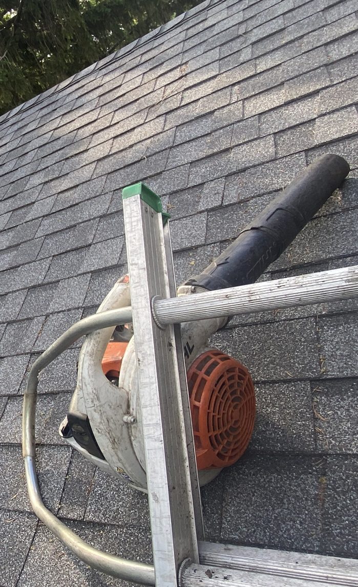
**Question:** will need to grip the blower blowing tube at (274, 226), how wide is it
Answer in centimeters.
**Answer:** About 7.8 cm across.

**Question:** I need the width of the leaf blower at (205, 364). Answer in centimeters.
**Answer:** I'd estimate 25.6 cm.

**Question:** Range to the green plastic ladder cap at (145, 198) (centimeters)?
**Answer:** 71.0 cm.

**Question:** Measure the straight-line distance from the blower blowing tube at (274, 226) to the green plastic ladder cap at (145, 198). Answer in centimeters.
**Answer:** Looks like 36.7 cm.

**Question:** Order the leaf blower at (205, 364) and the blower blowing tube at (274, 226) by distance to the camera: which is closest?
**Answer:** the leaf blower

